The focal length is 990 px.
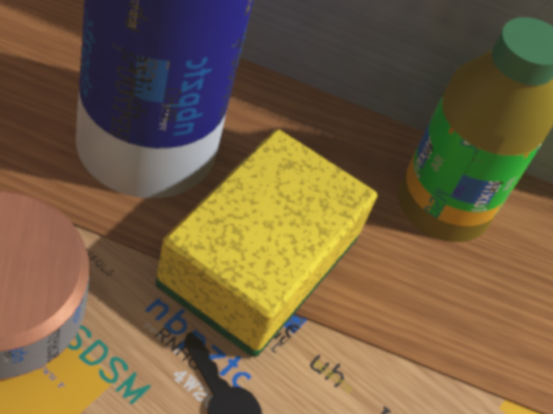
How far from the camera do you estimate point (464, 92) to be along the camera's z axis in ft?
1.537

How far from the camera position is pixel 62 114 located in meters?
0.529

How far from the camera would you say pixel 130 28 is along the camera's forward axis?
1.371 feet

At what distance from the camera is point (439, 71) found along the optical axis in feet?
1.770

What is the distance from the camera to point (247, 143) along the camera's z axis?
0.543 meters

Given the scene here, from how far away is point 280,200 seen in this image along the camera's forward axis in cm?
47.2

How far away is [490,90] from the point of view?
1.507 feet

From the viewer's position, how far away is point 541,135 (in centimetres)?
47.0

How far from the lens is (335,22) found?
540 millimetres
